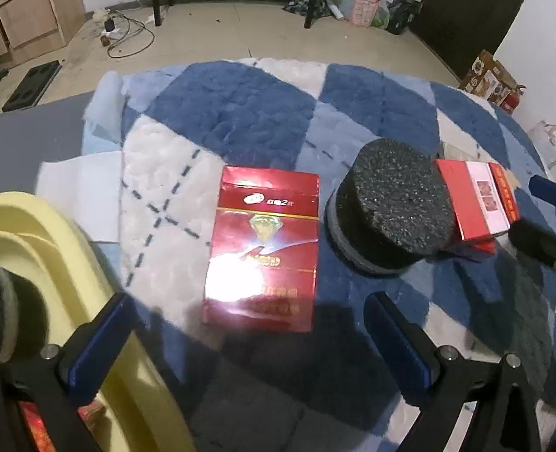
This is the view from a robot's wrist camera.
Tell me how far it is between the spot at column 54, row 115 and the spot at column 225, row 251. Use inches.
That's roughly 8.4 in.
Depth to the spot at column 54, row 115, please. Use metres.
The camera is 0.168 m from the spot at column 54, row 115.
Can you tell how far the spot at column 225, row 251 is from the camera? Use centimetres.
It's 13.1 cm away.
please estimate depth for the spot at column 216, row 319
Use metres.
Roughly 0.121 m from the viewpoint.
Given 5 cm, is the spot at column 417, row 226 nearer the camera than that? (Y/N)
N
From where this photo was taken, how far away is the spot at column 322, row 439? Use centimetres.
It's 12.5 cm away.
